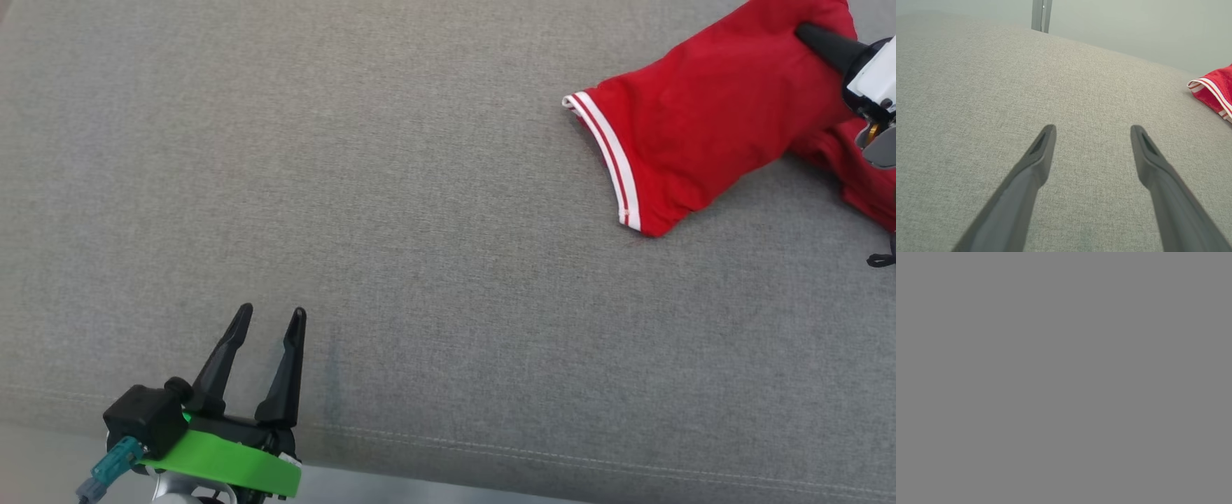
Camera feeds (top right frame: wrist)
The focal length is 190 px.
How far away from the viewer does the spot at column 1044, row 18 sit?
a) 65.9 centimetres b) 452.9 centimetres c) 125.2 centimetres d) 238.2 centimetres
-> a)
Could you estimate how far the spot at column 1029, row 69 is from the camera?
a) 42.9 centimetres b) 27.5 centimetres
-> b)
Which one is deeper in the image, the spot at column 1045, row 215 or the spot at column 948, row 20?
a) the spot at column 1045, row 215 b) the spot at column 948, row 20
-> b)
